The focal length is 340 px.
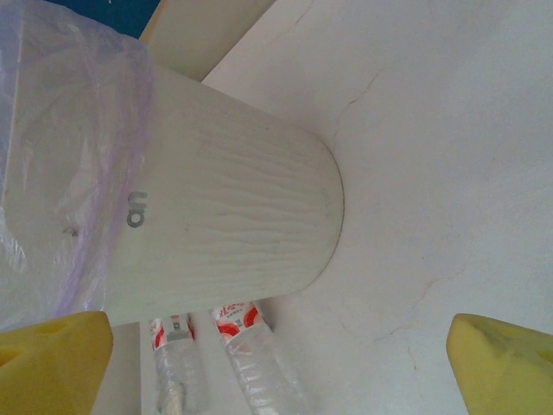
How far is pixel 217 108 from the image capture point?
27.9 centimetres

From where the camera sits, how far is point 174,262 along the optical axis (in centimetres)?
24.3

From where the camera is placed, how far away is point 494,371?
0.076 meters

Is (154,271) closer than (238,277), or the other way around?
(154,271)

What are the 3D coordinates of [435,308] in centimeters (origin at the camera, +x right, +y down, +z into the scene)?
(14.0, 8.8, 29.5)

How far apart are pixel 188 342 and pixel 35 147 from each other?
473mm

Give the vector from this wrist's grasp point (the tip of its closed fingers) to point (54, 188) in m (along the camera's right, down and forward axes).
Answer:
(-0.122, -0.044, 0.090)

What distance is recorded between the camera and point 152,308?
252mm

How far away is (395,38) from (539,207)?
0.216 meters

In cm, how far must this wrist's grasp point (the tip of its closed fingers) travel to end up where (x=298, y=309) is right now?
33.5

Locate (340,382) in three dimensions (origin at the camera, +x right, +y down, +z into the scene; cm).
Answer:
(7.0, 18.6, 35.9)

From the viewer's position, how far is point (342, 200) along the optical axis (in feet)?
1.256

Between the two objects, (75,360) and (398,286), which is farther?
(398,286)

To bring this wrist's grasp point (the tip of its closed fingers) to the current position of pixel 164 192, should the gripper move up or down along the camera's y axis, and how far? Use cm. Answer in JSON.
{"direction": "up", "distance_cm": 4.4}

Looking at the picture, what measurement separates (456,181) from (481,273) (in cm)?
7.9

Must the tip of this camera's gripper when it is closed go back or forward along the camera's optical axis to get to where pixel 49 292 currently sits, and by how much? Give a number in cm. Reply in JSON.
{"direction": "forward", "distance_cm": 9.6}

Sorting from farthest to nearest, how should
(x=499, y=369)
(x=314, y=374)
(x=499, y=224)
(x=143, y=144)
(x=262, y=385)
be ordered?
(x=262, y=385) > (x=314, y=374) > (x=499, y=224) > (x=143, y=144) > (x=499, y=369)

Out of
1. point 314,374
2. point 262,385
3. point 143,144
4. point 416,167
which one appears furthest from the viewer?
point 262,385

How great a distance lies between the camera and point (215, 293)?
28.9cm

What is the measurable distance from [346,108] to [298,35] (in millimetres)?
154

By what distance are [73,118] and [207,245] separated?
123 millimetres

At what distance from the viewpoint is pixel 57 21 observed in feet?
0.646

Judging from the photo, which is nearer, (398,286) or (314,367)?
(398,286)

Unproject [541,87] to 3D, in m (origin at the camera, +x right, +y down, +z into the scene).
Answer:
(0.200, -0.090, 0.252)

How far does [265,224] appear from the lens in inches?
11.69

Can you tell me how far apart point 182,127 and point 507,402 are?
0.231m

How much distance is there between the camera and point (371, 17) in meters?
0.377
